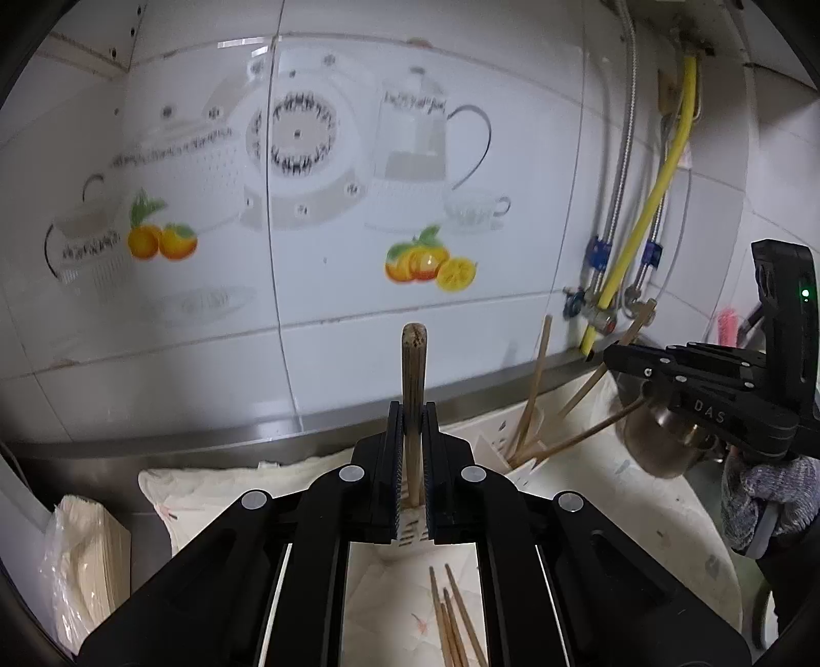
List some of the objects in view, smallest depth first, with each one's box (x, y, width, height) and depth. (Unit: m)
1. white cloth: [138, 448, 215, 108]; 0.247 m
2. water valve: [563, 288, 22, 32]; 0.397 m

